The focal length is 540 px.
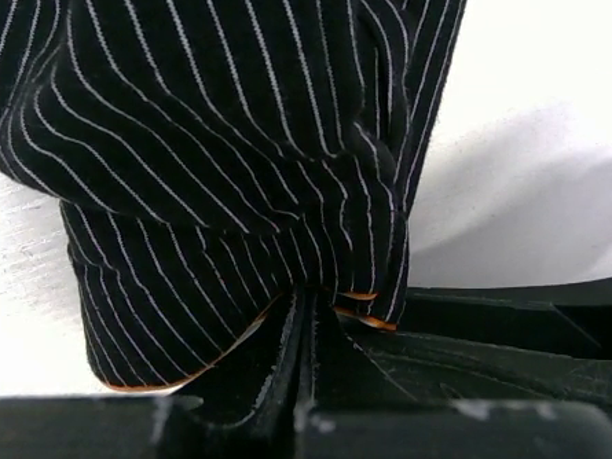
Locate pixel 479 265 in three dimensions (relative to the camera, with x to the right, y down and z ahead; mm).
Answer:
(63, 13, 193)

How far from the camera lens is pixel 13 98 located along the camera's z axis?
0.315 feet

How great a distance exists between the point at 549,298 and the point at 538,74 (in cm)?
6.6

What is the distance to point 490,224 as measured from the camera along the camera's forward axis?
18.4 cm

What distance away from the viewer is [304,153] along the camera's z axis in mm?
106

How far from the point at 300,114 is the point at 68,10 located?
42 mm

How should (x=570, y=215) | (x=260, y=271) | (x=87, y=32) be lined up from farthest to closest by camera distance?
(x=570, y=215), (x=260, y=271), (x=87, y=32)

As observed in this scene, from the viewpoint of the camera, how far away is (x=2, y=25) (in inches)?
3.68

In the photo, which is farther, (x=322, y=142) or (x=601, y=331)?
(x=601, y=331)

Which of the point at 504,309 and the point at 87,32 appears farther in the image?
the point at 504,309

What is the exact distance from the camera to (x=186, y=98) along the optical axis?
0.091 meters

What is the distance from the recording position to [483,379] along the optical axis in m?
0.128

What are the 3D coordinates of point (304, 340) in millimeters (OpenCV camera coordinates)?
(0, 21, 104)

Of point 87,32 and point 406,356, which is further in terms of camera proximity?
point 406,356

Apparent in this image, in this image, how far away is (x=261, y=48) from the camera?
0.090m

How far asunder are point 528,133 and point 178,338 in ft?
0.399

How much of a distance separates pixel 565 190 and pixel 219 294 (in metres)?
0.132

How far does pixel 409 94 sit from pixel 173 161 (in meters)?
0.060

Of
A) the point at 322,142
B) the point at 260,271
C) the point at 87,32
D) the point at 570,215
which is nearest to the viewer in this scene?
the point at 87,32

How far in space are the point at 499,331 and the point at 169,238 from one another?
0.096m

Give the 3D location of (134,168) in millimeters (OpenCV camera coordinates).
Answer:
(-31, -11, 99)

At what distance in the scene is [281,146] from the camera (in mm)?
104

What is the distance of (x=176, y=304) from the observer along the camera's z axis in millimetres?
121
